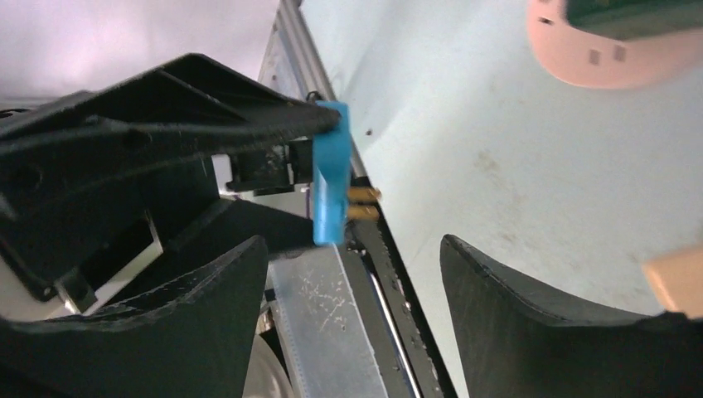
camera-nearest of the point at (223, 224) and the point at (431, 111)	the point at (223, 224)
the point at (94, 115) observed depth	129 mm
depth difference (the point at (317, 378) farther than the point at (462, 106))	380 mm
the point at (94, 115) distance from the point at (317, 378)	690 mm
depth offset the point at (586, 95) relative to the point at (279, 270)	-581 mm
